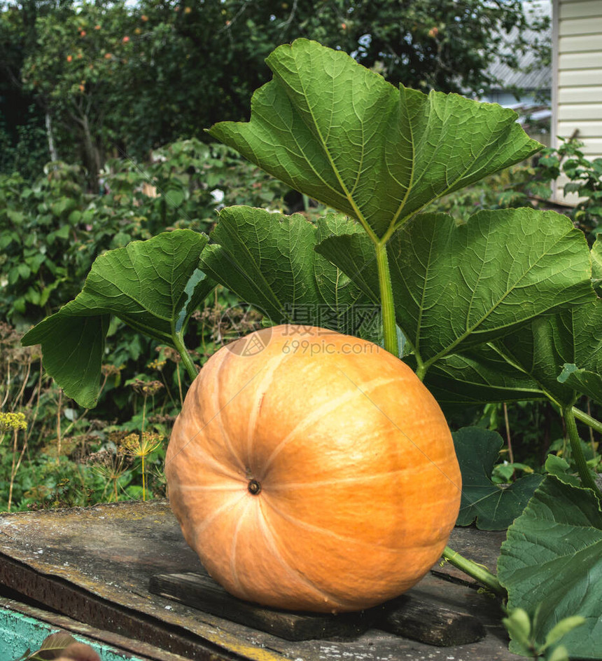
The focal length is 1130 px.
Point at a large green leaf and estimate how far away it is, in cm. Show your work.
Position in the image: (369, 137)
Opposite edges: (215, 126), (534, 151)
Size in the image = sqrt((534 - 215)^2 + (151 - 126)^2) = 320 px
Actual size: about 33.2 cm
Distance = focal length * actual size / size in the image = 1130 * 33.2 / 320 = 117.2 cm
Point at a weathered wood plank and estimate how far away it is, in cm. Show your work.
Position in the image: (323, 625)
Opposite edges: (149, 589), (482, 634)
Size in the image = sqrt((482 - 149)^2 + (634 - 589)^2) = 336 px
Actual size: about 33.9 cm
Distance = focal length * actual size / size in the image = 1130 * 33.9 / 336 = 114.0 cm
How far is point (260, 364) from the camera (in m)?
1.16
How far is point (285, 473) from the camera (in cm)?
110.9
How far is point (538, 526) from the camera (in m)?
1.17
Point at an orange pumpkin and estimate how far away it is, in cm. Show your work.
Position in the image: (312, 470)
Opposite edges: (192, 384), (434, 561)
Size in the image = sqrt((434 - 192)^2 + (561 - 384)^2) = 300 px
Actual size: about 29.7 cm
Distance = focal length * actual size / size in the image = 1130 * 29.7 / 300 = 111.9 cm
